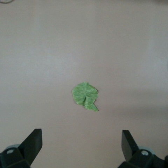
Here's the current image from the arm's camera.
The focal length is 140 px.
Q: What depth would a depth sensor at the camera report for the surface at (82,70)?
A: 0.621 m
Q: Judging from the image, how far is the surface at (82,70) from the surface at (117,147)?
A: 0.398 m
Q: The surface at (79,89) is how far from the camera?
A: 0.623 m
